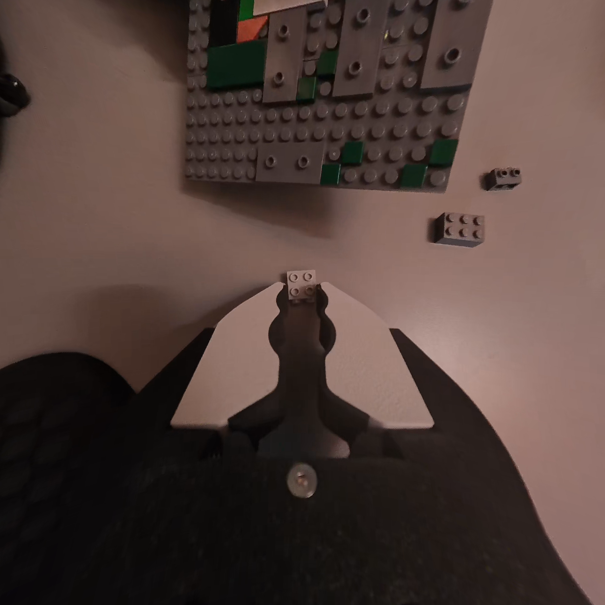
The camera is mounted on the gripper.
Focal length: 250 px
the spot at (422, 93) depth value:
9 cm
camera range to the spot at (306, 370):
14 cm
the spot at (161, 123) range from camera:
16 cm
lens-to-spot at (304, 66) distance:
11 cm
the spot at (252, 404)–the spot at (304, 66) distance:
13 cm
